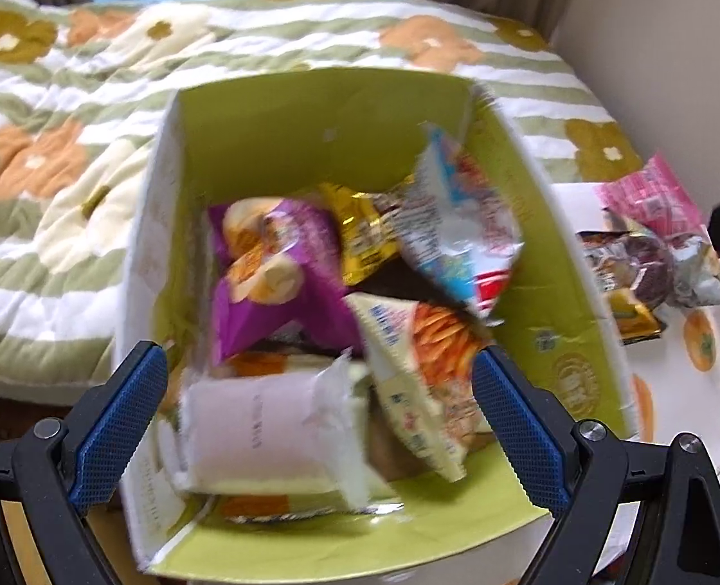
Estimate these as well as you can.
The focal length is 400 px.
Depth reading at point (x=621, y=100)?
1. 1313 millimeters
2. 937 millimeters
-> 2.
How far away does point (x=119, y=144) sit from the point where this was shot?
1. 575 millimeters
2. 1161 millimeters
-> 1.
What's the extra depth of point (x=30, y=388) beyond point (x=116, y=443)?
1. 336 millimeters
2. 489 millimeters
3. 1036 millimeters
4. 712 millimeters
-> 1.
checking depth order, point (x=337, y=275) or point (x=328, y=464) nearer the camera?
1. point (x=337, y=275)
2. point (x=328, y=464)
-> 2.
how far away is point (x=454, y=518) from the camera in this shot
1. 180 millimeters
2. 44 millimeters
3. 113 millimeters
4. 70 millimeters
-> 1.
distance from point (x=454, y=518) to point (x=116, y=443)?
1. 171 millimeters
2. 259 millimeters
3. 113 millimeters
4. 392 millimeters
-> 1.
